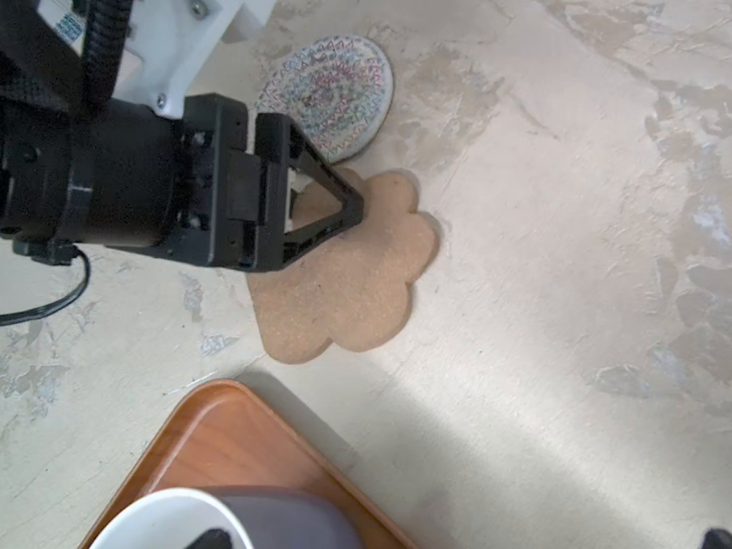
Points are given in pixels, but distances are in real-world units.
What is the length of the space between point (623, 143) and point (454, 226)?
10.4cm

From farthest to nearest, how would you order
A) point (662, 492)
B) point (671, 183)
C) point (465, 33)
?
1. point (465, 33)
2. point (671, 183)
3. point (662, 492)

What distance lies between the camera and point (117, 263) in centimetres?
39.3

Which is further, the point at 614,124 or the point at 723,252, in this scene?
the point at 614,124

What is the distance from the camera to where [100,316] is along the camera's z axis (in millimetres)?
380

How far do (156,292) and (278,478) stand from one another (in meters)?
0.161

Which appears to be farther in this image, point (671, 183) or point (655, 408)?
point (671, 183)

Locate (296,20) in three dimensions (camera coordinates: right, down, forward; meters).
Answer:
(-0.050, -0.187, 0.403)

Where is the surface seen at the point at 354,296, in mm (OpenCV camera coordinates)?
(-4, 13, 289)

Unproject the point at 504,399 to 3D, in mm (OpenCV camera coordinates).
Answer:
(70, 59, 228)

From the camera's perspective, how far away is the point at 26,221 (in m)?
0.193

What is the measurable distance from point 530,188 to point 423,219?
64 mm

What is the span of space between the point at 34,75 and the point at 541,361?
21.6 centimetres

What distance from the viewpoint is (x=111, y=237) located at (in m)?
0.215

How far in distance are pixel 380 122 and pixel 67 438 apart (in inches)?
11.01

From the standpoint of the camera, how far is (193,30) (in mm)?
236

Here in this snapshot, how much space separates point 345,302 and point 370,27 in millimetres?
201

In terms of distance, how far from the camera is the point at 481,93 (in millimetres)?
299

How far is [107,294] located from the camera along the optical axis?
38.5 cm

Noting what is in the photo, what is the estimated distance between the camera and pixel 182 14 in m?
0.236

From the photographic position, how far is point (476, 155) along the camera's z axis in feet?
0.931

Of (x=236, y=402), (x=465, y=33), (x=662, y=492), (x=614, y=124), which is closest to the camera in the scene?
(x=662, y=492)

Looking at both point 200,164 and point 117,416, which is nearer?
point 200,164
